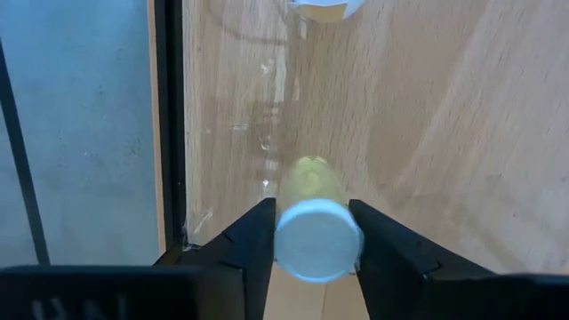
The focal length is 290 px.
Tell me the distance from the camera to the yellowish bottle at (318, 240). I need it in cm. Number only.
8.7
